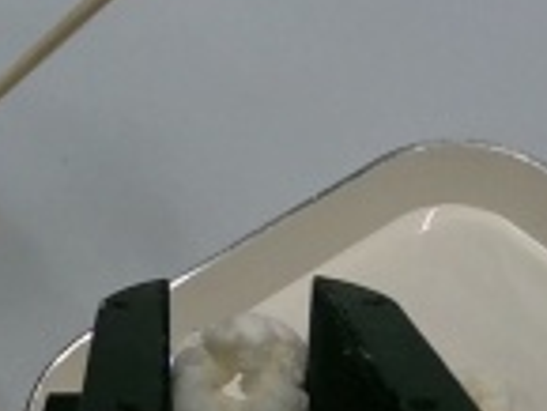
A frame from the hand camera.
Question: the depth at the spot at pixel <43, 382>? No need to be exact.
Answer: Approx. 20 cm.

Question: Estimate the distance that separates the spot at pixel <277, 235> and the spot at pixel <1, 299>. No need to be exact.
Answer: Approx. 8 cm.

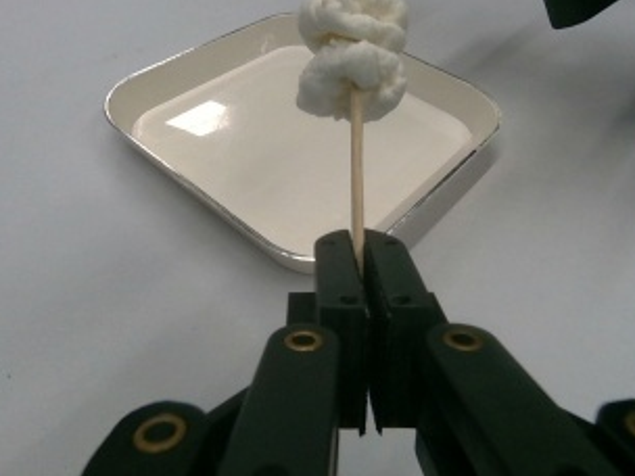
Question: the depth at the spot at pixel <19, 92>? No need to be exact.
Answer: Approx. 24 cm.

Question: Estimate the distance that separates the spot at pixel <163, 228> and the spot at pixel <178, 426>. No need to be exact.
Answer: Approx. 14 cm.

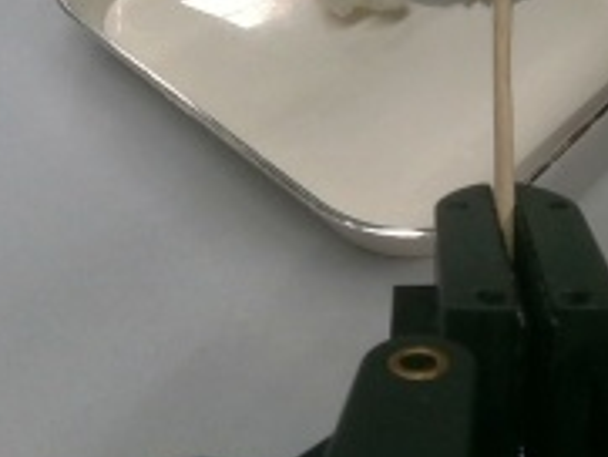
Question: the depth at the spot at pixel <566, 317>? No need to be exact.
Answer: Approx. 7 cm.

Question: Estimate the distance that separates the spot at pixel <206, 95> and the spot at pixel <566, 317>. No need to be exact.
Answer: Approx. 15 cm.

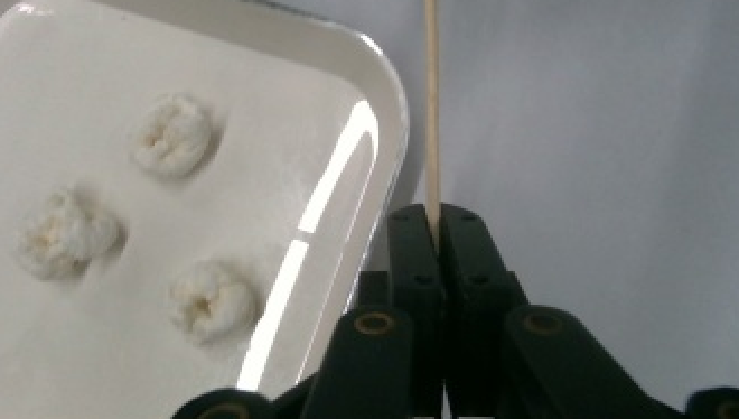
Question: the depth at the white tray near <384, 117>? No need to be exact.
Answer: Approx. 14 cm.

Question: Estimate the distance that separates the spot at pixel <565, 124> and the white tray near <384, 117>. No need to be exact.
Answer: Approx. 5 cm.

